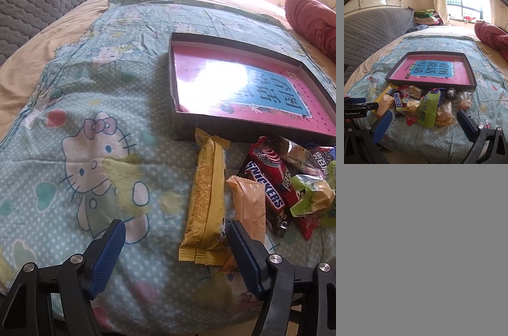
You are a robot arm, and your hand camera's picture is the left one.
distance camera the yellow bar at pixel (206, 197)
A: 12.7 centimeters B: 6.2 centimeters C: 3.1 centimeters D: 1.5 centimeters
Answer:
A
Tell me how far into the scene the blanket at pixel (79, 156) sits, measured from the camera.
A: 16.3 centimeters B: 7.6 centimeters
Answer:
A
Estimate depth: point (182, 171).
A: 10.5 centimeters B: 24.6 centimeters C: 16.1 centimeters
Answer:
C
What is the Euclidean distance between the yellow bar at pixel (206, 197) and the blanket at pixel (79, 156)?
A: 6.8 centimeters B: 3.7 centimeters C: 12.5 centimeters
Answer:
C
